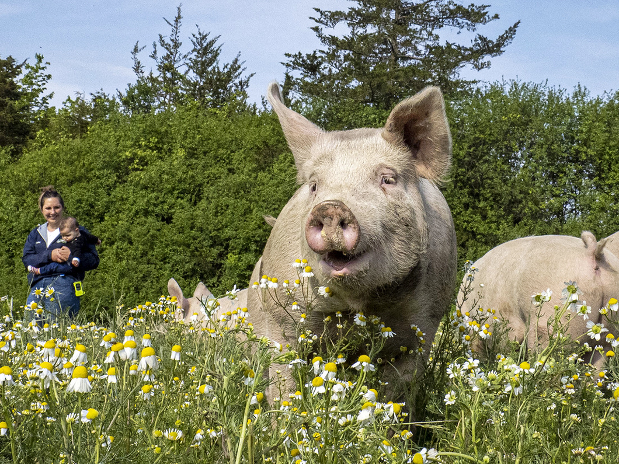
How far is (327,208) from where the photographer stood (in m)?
2.80

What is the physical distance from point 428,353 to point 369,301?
59 cm

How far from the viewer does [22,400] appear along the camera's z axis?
87.1 inches

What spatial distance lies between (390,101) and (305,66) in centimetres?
456

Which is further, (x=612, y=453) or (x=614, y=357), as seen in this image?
(x=614, y=357)

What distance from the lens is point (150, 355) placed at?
5.76 feet

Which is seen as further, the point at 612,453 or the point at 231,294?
the point at 231,294

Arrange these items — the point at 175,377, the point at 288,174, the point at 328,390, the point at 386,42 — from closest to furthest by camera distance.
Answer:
the point at 328,390
the point at 175,377
the point at 288,174
the point at 386,42

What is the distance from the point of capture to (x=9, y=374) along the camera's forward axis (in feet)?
5.92

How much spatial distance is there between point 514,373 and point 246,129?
16277 millimetres

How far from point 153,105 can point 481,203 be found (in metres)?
10.5

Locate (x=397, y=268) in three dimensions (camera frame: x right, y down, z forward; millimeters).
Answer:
(421, 176, 3160)

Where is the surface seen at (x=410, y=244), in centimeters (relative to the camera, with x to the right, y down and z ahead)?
(49, 6, 325)

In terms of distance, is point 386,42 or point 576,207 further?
point 386,42

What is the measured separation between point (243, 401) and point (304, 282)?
47.2 inches

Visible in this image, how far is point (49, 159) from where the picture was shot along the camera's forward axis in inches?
714

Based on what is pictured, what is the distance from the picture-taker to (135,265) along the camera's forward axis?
14.1m

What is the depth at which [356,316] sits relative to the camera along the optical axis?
2.86 m

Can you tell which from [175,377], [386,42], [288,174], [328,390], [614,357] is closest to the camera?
[328,390]

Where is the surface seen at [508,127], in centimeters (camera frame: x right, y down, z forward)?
(535, -282, 1801)

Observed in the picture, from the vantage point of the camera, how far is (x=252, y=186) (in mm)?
15377

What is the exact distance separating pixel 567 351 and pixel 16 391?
9.02ft

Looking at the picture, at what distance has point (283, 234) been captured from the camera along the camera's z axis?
147 inches
